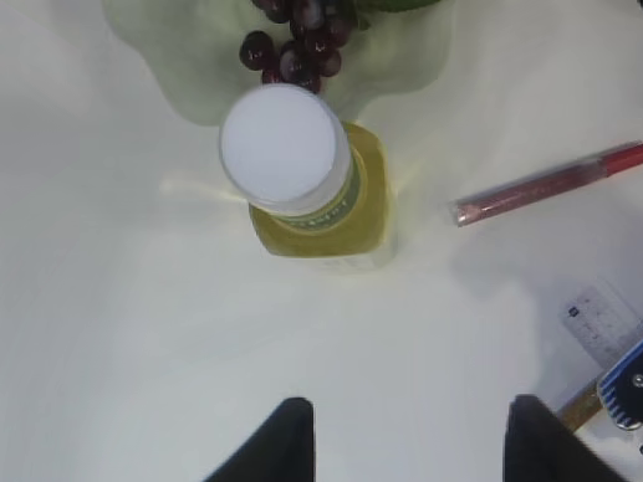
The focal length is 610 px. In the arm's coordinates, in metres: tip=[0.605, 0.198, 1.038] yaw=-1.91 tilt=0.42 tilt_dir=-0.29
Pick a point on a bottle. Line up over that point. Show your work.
Bottle: at (307, 170)
Spot straight below the gripper: (412, 350)
Error right in the picture ≈ -0.033 m
Error up in the picture ≈ 0.069 m
Picture right, in the arm's axes = (cos(yaw), sin(yaw)) = (cos(-1.91), sin(-1.91)) = (-0.333, -0.943)
Picture up, in the arm's axes = (-sin(yaw), cos(yaw)) = (0.943, -0.333)
Move = error right · picture right + error up · picture up = -0.033 · (-0.333, -0.943) + 0.069 · (0.943, -0.333) = (0.076, 0.008) m
Goal = tip + move = (0.605, 0.198) + (0.076, 0.008) = (0.681, 0.206) m
Distance to move = √(0.076² + 0.008²) = 0.076 m
Already lined up (within 0.02 m)? 0.076 ≥ 0.02, so no
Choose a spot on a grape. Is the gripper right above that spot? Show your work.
Grape: at (258, 55)
Spot straight below the gripper: (412, 350)
Error right in the picture ≈ -0.094 m
Error up in the picture ≈ 0.178 m
Picture right, in the arm's axes = (cos(yaw), sin(yaw)) = (cos(-1.91), sin(-1.91)) = (-0.333, -0.943)
Picture up, in the arm's axes = (-sin(yaw), cos(yaw)) = (0.943, -0.333)
Move = error right · picture right + error up · picture up = -0.094 · (-0.333, -0.943) + 0.178 · (0.943, -0.333) = (0.199, 0.029) m
Goal = tip + move = (0.605, 0.198) + (0.199, 0.029) = (0.804, 0.227) m
Distance to move = √(0.199² + 0.029²) = 0.201 m
Lined up (within 0.02 m)? 0.201 ≥ 0.02, so no
